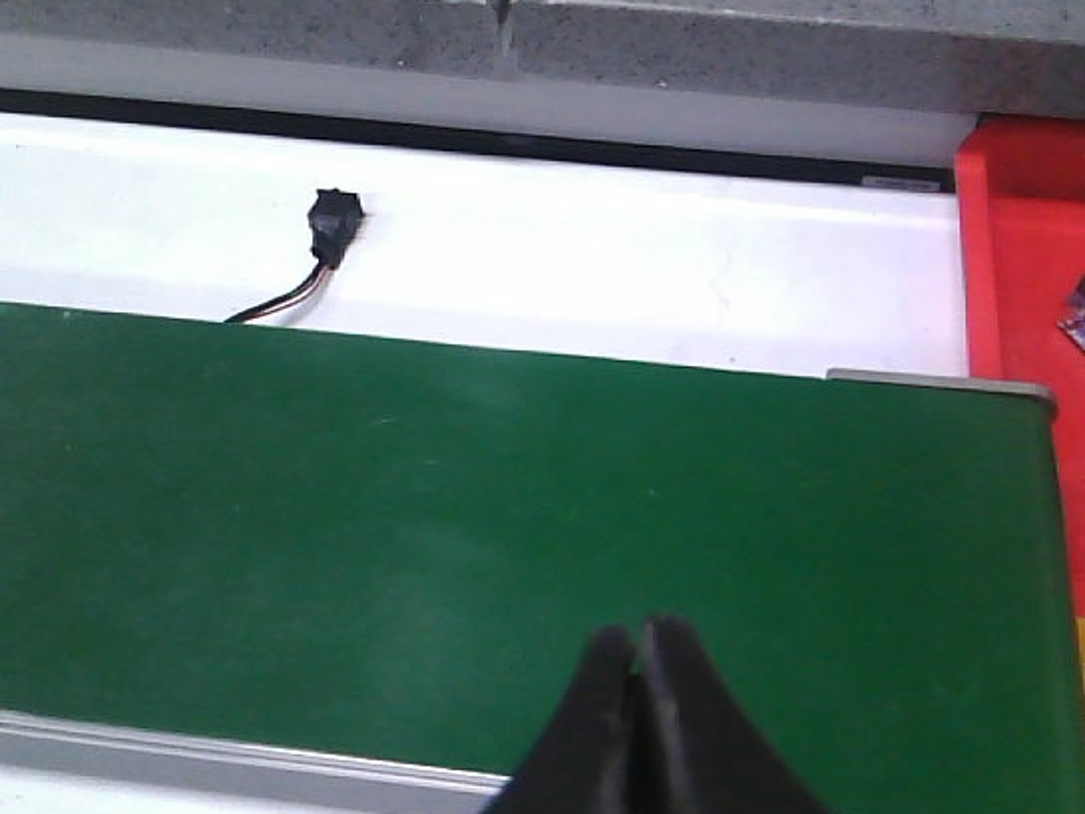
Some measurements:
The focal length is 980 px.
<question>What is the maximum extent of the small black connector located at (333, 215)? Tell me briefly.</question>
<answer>Taking its longest dimension, the small black connector located at (333, 215) measures about 1.4 in.</answer>
